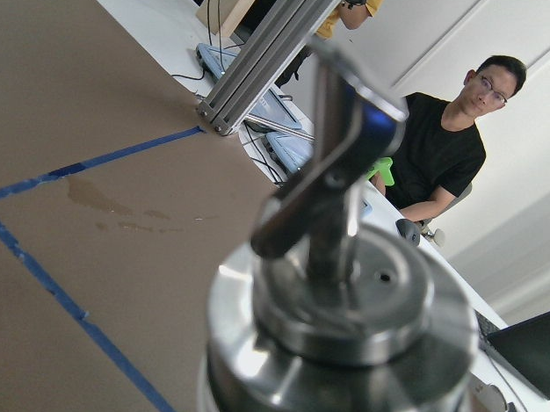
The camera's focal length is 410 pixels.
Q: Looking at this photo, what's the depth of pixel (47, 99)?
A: 45.3 cm
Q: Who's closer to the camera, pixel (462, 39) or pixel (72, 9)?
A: pixel (72, 9)
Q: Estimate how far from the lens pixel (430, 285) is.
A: 13.2 cm
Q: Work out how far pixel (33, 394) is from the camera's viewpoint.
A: 27.0 cm
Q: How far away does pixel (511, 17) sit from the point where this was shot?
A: 203.5 cm
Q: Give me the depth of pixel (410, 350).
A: 11.9 cm
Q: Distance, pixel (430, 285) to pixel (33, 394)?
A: 27.1 cm
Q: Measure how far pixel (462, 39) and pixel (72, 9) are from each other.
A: 209.0 cm
